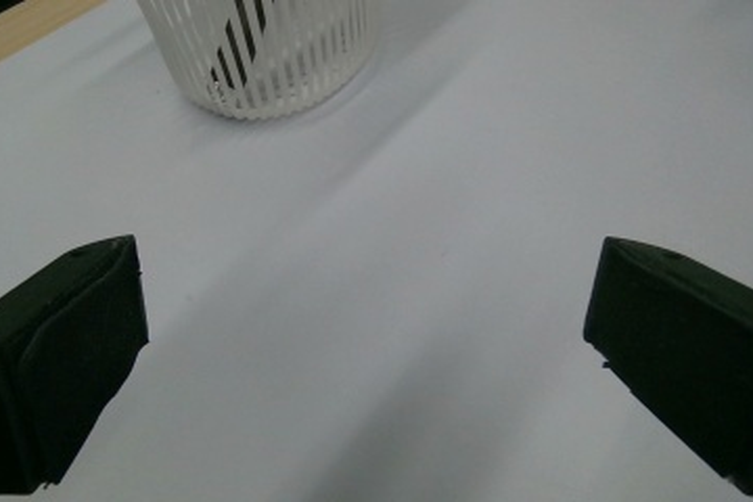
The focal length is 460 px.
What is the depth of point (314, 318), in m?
0.18
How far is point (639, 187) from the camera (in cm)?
20.9
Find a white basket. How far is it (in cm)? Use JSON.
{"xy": [260, 55], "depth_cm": 20.5}
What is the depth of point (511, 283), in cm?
18.8
